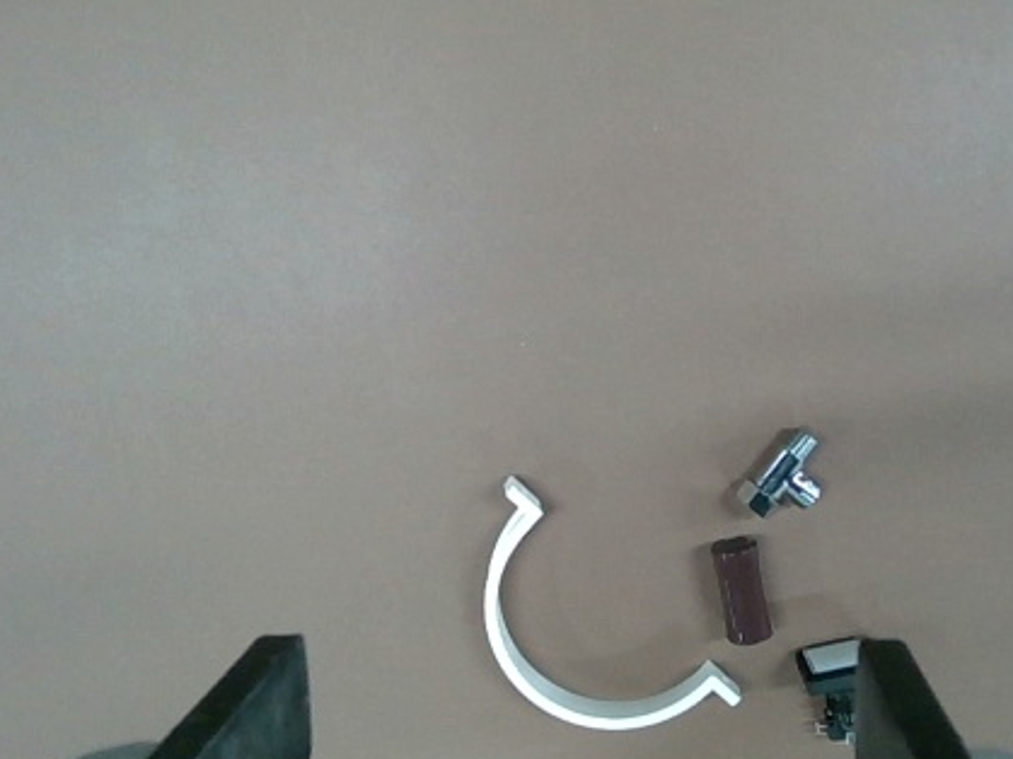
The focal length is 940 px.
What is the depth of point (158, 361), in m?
0.57
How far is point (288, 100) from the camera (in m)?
0.56
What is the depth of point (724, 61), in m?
0.57
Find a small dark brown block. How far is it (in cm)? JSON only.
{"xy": [741, 591], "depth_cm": 57.6}
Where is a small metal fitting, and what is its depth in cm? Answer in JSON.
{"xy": [786, 474], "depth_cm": 57.7}
